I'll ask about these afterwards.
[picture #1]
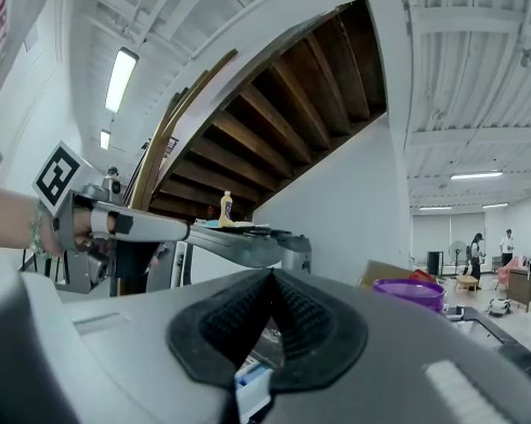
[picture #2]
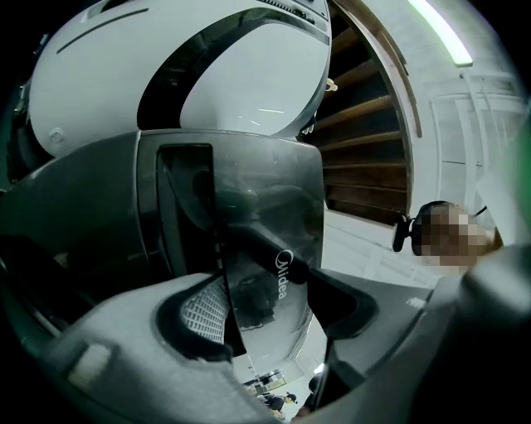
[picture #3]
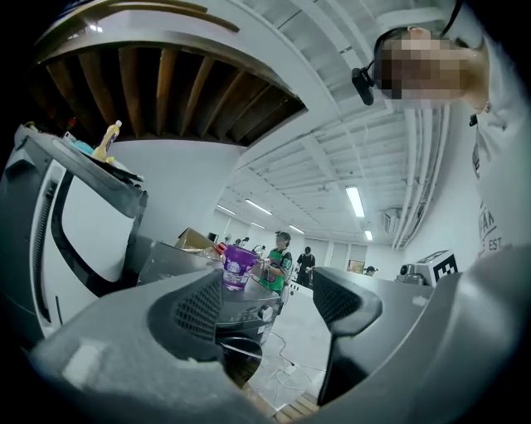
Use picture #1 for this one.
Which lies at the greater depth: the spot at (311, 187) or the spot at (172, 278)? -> the spot at (311, 187)
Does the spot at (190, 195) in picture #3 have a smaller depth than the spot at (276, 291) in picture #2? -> no
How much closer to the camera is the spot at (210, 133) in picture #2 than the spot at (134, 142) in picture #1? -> 2.69 metres
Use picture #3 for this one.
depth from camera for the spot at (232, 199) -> about 4.74 metres
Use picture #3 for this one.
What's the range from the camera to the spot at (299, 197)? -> about 3.36 metres
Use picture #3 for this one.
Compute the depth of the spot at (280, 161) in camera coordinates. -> about 2.29 metres
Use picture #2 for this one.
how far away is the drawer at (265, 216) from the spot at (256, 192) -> about 0.02 metres
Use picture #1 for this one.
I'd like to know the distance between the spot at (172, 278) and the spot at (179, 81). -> about 1.72 metres
